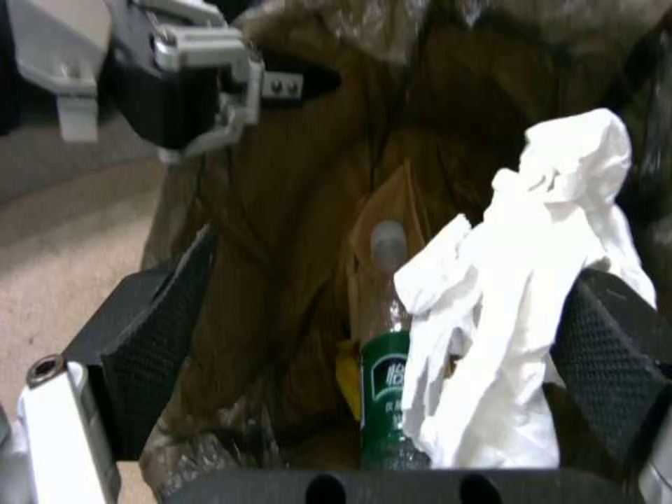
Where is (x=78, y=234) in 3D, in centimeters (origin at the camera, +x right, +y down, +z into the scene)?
(-57.3, -3.7, 74.9)

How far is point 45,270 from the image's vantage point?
720 millimetres

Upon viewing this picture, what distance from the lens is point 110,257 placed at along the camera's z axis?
2.322 ft

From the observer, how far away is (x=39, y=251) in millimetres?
747

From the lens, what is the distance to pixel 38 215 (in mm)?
801

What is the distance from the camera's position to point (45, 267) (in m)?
0.724

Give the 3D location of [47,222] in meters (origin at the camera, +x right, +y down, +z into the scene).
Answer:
(-0.676, -0.060, 0.786)

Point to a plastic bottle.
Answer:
(382, 232)

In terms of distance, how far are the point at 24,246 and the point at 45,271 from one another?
4.09 inches

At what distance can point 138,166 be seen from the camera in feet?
2.638

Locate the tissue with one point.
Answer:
[519, 336]

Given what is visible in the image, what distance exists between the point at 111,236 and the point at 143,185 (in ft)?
0.367

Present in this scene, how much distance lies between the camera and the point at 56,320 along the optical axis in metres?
0.654

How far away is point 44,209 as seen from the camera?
2.650ft
